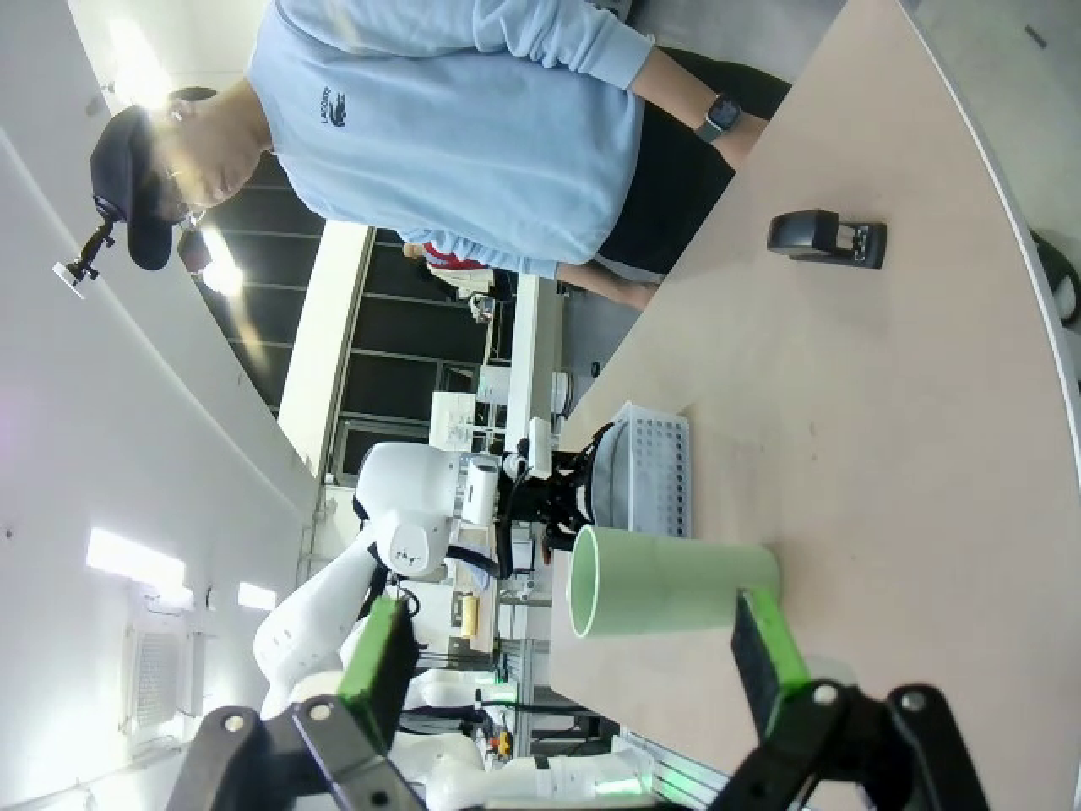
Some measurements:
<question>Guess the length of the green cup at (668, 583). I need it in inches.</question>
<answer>I'd guess 6.9 in.</answer>
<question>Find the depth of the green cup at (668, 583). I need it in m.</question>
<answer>It's 0.431 m away.</answer>
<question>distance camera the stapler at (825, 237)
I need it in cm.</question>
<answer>About 35.9 cm from the camera.</answer>
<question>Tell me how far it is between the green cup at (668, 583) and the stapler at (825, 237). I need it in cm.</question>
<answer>It comes to 26.6 cm.</answer>
